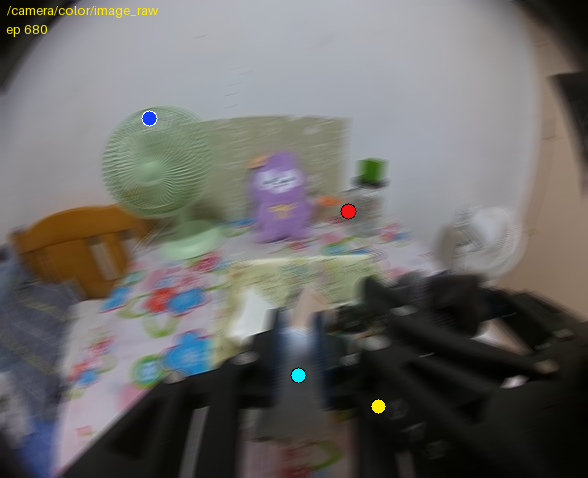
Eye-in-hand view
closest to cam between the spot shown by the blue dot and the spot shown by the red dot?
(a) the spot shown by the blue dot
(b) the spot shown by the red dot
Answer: (a) the spot shown by the blue dot
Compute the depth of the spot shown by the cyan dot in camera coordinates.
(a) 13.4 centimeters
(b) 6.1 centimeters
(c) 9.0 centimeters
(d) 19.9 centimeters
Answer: (c) 9.0 centimeters
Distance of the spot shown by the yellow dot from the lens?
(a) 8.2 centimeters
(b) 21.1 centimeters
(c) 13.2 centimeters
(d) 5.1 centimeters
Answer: (d) 5.1 centimeters
